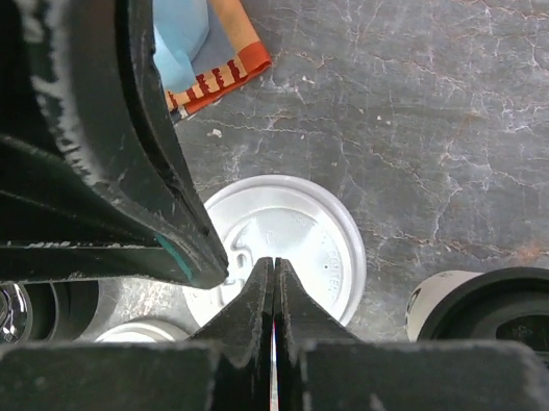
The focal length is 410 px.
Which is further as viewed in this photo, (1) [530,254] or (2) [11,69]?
(1) [530,254]

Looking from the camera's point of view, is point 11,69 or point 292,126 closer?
point 11,69

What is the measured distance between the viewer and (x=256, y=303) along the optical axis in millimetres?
100

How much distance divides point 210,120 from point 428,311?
0.20 m

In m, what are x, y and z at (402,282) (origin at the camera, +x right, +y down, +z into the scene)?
(0.089, 0.053, 0.280)

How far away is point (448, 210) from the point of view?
278 mm

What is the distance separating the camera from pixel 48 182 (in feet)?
0.31

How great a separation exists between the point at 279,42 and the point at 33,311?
248 millimetres

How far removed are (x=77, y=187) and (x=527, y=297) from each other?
16.4 cm

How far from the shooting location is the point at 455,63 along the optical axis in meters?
0.28

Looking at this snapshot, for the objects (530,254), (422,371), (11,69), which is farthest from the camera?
(530,254)

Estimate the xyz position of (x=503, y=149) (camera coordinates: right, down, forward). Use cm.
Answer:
(15.7, -3.8, 27.5)

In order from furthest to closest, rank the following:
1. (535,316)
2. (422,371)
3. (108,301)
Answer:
(108,301) > (535,316) > (422,371)

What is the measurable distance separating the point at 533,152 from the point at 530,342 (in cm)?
16.8

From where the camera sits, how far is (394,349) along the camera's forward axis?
0.111 feet

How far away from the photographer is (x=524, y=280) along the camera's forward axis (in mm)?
164

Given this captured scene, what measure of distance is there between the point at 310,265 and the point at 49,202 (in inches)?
4.52

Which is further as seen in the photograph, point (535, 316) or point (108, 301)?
point (108, 301)

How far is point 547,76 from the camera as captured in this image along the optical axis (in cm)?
27.3

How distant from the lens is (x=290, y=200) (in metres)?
0.18

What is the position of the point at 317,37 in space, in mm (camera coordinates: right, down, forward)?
(31, -122, 296)

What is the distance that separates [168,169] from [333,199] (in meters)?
0.10

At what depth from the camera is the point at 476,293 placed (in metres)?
0.17
